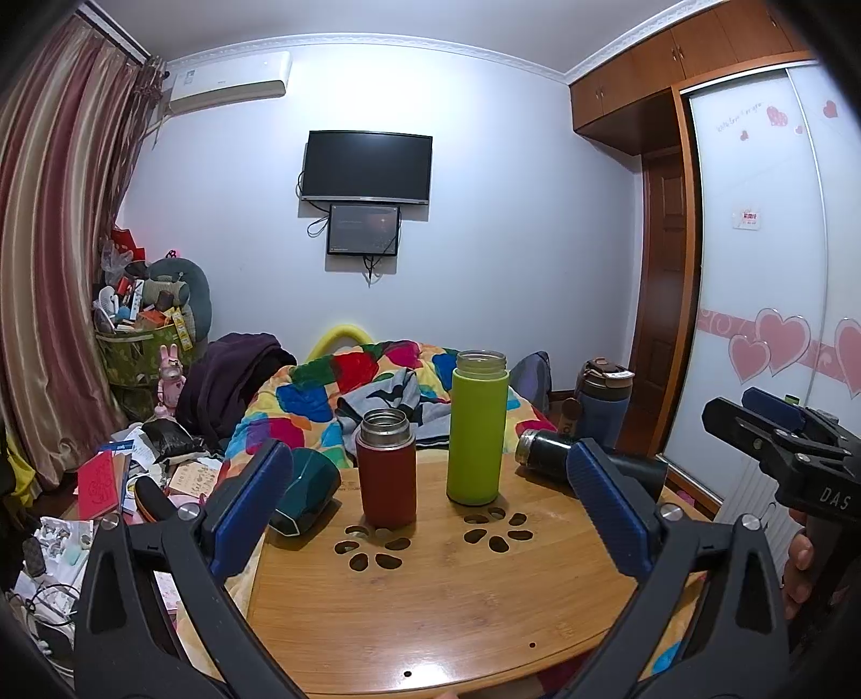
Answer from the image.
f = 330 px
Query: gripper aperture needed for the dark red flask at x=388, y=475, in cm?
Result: 5.7 cm, roughly.
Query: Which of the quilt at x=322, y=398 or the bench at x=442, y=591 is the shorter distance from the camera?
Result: Should be the bench.
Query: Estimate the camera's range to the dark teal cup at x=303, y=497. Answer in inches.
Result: 11.6 in.
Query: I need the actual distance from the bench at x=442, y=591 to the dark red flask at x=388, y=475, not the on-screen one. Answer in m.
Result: About 0.126 m.
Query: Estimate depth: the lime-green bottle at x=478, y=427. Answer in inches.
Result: Roughly 13.6 in from the viewpoint.
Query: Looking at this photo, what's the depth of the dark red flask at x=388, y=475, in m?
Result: Approximately 0.303 m.
